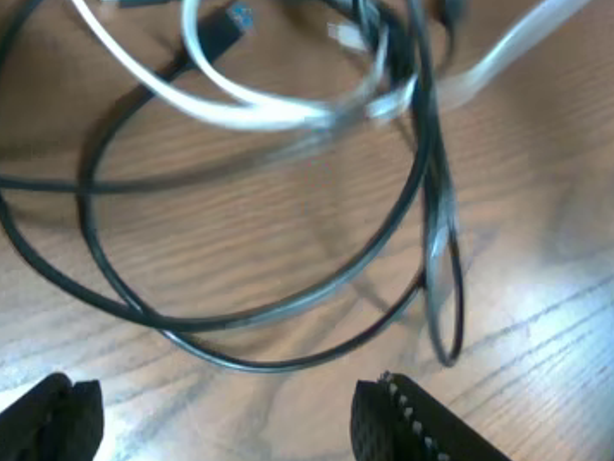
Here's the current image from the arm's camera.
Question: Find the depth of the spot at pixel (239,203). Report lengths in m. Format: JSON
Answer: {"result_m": 0.249}

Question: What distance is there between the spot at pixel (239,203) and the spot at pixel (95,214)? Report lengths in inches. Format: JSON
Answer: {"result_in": 2.6}

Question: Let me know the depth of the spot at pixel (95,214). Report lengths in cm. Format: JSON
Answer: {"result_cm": 20.9}

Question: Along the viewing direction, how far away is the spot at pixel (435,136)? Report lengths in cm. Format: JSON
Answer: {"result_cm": 32.6}

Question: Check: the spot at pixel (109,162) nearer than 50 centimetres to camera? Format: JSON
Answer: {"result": true}

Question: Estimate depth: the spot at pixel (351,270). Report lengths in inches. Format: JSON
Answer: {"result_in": 11.2}

